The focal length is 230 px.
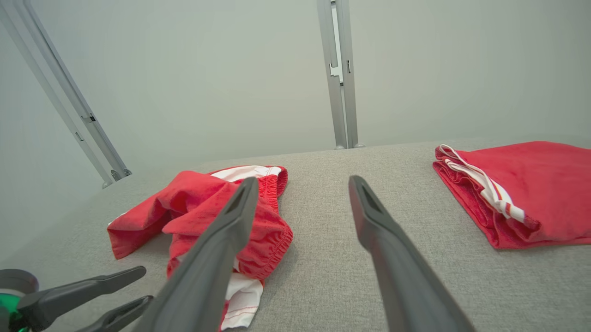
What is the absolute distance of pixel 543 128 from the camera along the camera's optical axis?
0.625 metres

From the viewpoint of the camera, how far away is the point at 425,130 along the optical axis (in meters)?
0.698

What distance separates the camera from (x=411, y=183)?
12.45 inches

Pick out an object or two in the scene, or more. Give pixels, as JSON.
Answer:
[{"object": "garment", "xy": [199, 202]}]

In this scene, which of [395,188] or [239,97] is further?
[239,97]

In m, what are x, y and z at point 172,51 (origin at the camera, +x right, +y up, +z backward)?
(-0.398, 0.371, -0.730)

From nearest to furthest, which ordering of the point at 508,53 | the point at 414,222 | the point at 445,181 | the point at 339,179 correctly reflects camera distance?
the point at 414,222 < the point at 445,181 < the point at 339,179 < the point at 508,53

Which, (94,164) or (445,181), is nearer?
(445,181)

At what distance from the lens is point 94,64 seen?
0.807 meters

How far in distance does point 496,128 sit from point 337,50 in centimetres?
51.7

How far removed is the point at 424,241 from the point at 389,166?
15.6 centimetres

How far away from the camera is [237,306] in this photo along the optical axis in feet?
0.700

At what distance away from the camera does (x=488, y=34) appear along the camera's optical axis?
55.0 centimetres

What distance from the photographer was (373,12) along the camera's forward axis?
0.578 meters

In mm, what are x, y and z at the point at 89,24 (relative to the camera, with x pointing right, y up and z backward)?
(-697, 479, -734)

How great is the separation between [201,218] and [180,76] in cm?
75.3

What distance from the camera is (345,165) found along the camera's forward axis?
39.9cm

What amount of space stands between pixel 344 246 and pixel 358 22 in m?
0.593
